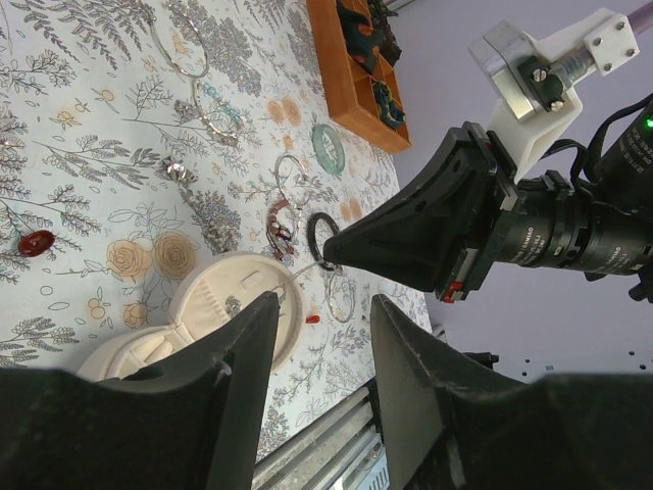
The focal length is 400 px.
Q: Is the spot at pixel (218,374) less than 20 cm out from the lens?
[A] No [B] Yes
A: [B]
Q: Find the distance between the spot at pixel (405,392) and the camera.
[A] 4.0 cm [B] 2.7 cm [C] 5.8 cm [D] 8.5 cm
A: [D]
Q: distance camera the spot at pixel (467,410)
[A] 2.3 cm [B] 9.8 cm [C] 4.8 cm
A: [C]
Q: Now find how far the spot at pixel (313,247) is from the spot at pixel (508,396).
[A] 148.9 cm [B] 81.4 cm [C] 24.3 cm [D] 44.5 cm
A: [D]
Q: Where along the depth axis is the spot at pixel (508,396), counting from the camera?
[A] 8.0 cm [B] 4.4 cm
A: [B]
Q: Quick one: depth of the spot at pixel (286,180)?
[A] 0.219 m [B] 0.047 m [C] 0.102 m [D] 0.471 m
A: [D]
